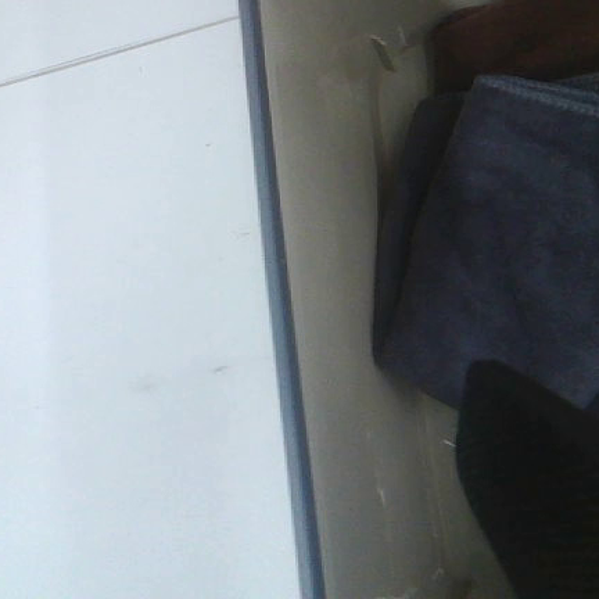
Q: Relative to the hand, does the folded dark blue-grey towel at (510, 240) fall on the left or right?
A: right
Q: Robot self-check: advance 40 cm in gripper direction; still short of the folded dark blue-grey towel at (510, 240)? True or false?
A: False.
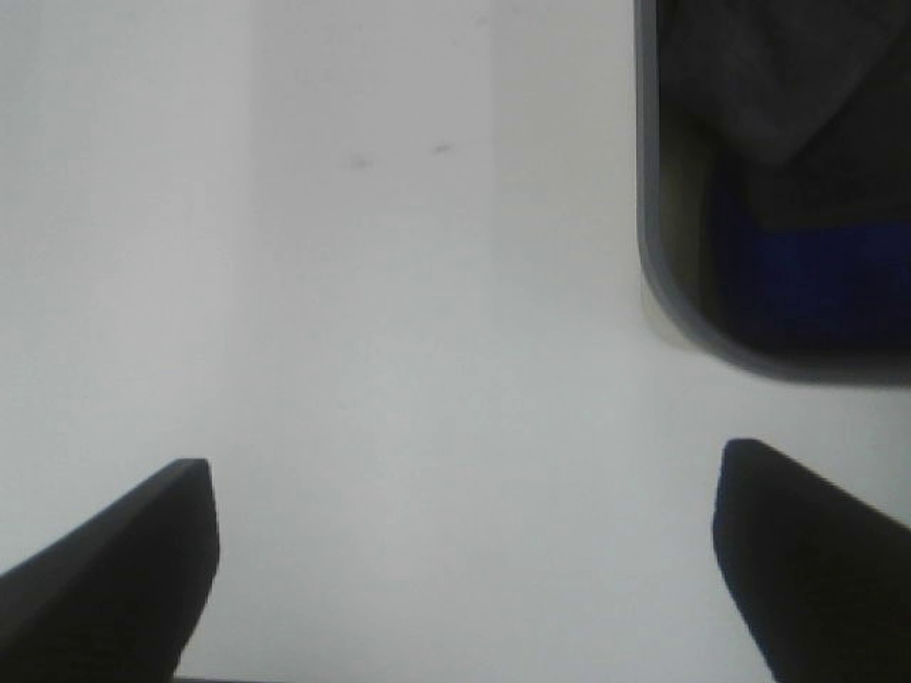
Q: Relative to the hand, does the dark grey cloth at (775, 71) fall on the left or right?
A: right
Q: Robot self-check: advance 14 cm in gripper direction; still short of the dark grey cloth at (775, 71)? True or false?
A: True.
